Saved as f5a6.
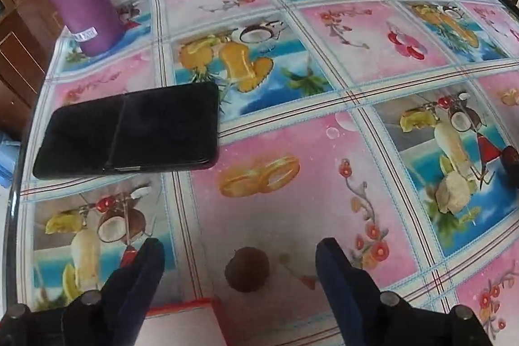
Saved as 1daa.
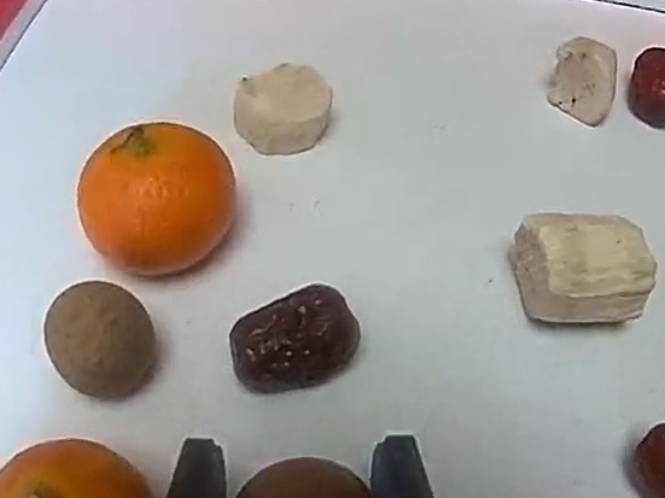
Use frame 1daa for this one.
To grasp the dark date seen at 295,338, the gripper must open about 0.026 m.
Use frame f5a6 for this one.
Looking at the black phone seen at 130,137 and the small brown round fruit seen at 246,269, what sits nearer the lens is the small brown round fruit.
